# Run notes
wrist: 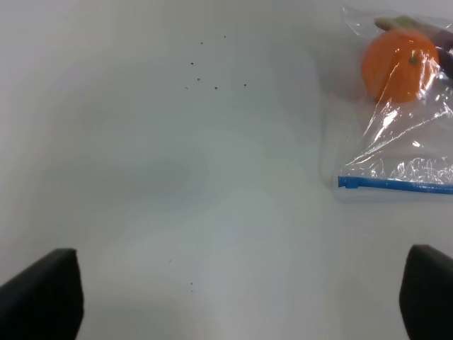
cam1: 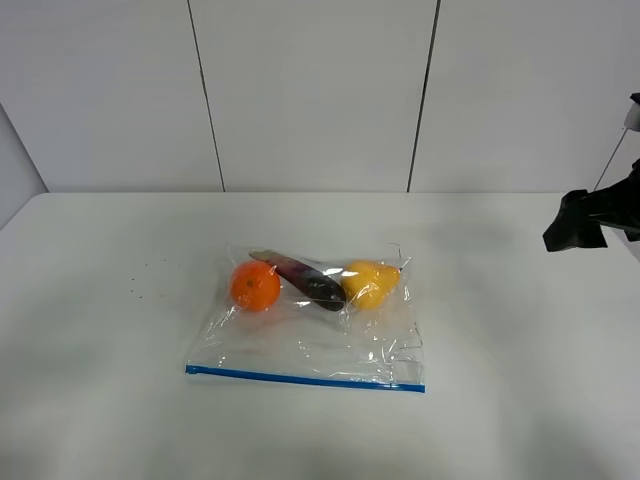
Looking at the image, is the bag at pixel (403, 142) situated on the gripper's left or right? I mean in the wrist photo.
Right
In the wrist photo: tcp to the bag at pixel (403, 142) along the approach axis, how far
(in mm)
Approx. 355 millimeters
